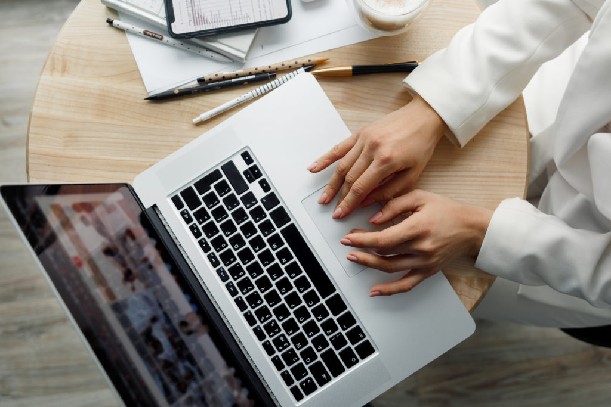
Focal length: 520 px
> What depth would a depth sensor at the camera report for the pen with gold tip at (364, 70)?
23.9 in
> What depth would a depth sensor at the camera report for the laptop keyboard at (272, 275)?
22.9 in
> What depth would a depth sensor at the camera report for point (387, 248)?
22.1 in
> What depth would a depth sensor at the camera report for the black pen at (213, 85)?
24.1 in
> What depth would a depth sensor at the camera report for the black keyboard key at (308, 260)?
22.7 in
